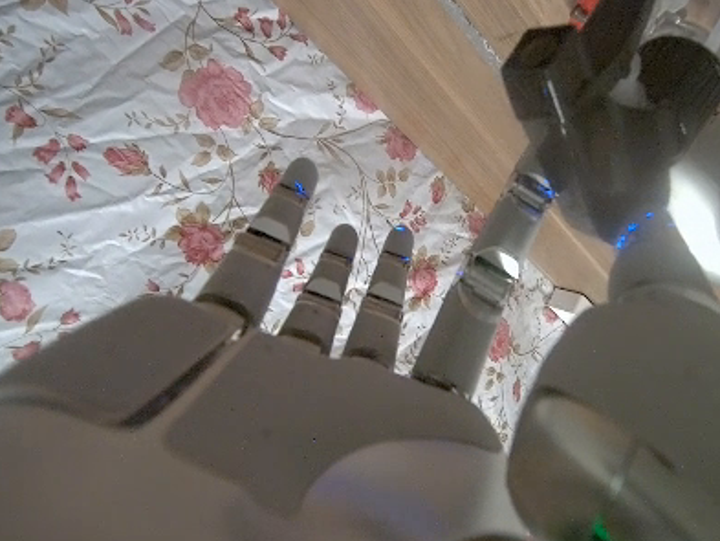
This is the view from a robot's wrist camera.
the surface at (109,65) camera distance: 19.8 in
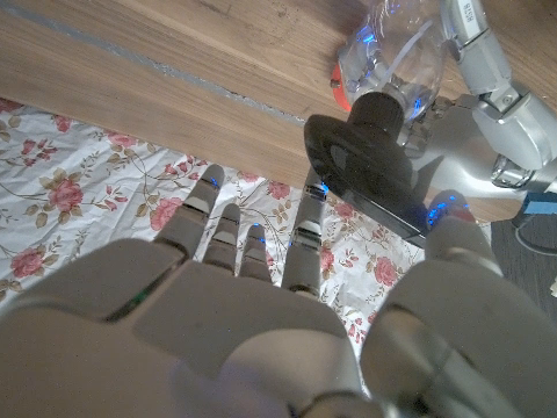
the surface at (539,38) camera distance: 10.1 in
